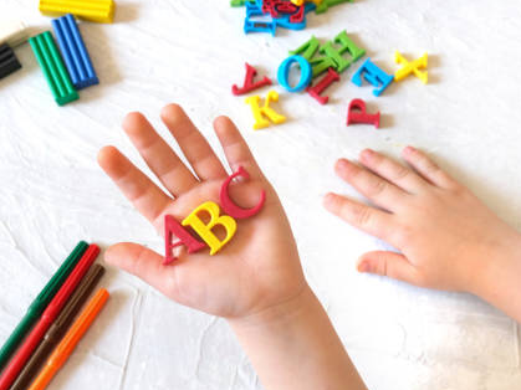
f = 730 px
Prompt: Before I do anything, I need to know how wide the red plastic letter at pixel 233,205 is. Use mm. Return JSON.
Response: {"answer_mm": 23}

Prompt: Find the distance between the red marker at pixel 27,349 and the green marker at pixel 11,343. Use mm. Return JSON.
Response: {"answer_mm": 11}

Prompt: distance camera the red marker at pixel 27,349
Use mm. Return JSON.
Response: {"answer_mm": 423}

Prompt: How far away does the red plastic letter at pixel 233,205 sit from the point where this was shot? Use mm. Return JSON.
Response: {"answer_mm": 369}

